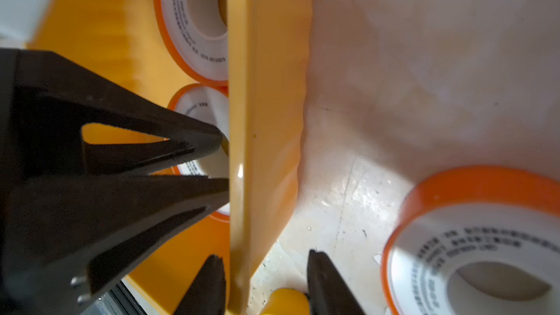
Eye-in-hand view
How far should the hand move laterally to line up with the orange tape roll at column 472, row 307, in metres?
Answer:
Right by 0.074 metres
